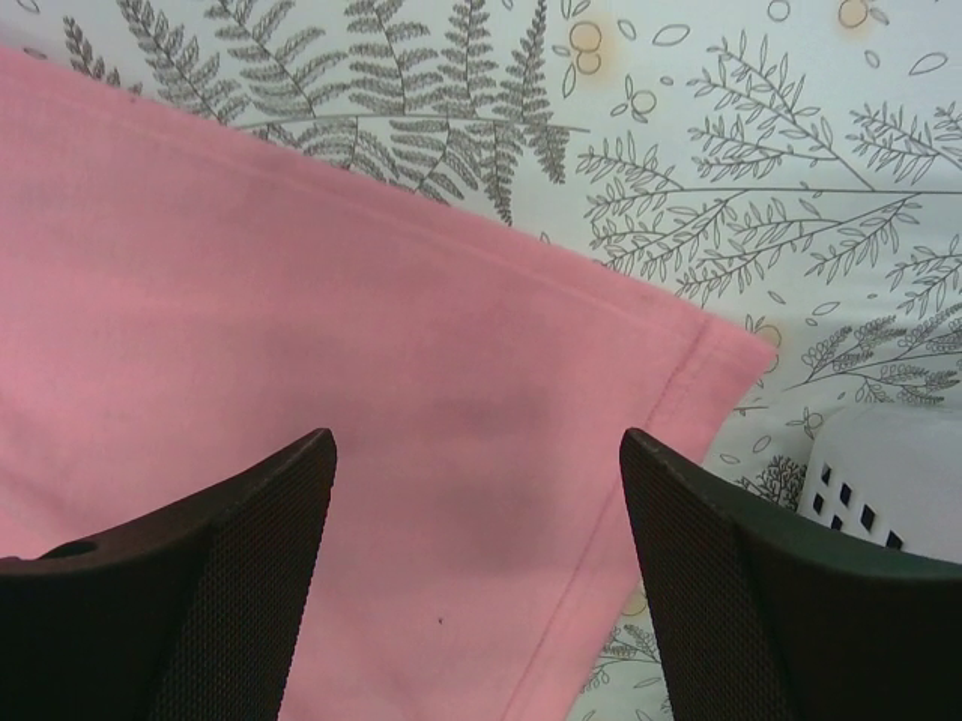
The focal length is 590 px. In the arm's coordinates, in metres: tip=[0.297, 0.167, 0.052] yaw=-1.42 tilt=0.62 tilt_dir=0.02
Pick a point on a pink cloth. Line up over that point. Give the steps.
Pink cloth: at (215, 293)
Going straight down, the gripper lands at: (466, 394)
Gap right in the picture ~ -0.073 m
Gap up in the picture ~ 0.033 m
Picture right, in the arm's axes = (cos(yaw), sin(yaw)) = (cos(-1.42), sin(-1.42)) = (0.150, -0.989)
Picture up, in the arm's axes = (-sin(yaw), cos(yaw)) = (0.989, 0.150)
Move = gap right * picture right + gap up * picture up = -0.073 * (0.150, -0.989) + 0.033 * (0.989, 0.150) = (0.022, 0.077) m
New position = tip + move = (0.297, 0.167) + (0.022, 0.077) = (0.319, 0.244) m
Distance to move = sqrt(0.022**2 + 0.077**2) = 0.080 m
Lined up before the move (within 0.02 m)? 0.080 >= 0.02, so no
